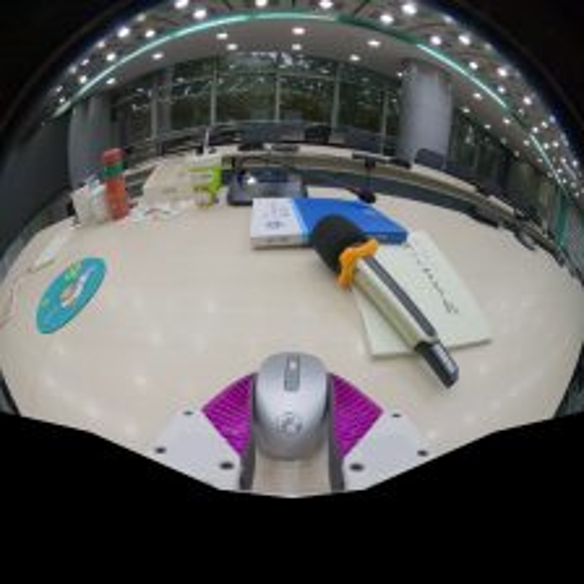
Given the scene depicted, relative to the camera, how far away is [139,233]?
0.427 metres

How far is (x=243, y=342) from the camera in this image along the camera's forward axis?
234mm

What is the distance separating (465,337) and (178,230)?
1.782 ft

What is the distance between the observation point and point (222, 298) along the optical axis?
0.928 feet

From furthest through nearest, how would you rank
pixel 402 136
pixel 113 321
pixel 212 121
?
pixel 212 121
pixel 402 136
pixel 113 321

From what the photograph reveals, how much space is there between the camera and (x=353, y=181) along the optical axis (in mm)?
3114

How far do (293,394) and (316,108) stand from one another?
5.560 m

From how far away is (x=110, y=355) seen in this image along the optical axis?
0.644 feet

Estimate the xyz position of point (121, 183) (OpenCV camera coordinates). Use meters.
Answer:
(-0.499, -0.314, 0.461)

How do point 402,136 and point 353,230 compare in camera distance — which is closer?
point 353,230

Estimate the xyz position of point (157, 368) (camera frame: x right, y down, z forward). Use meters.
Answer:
(-0.140, 0.080, 0.197)

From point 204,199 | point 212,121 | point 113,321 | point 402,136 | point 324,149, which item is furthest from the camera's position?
point 212,121

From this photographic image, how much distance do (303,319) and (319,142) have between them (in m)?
2.890

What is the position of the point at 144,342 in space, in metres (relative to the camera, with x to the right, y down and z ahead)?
(-0.171, 0.060, 0.219)

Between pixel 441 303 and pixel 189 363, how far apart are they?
332mm

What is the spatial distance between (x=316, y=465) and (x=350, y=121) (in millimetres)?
5814

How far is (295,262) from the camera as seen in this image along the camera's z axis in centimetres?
35.2

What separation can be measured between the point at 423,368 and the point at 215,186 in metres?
0.542

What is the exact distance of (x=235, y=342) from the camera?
23.3 centimetres

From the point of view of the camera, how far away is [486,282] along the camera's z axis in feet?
1.151

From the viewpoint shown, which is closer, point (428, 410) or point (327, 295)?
point (428, 410)

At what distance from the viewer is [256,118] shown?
3.818 metres

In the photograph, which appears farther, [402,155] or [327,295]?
[402,155]
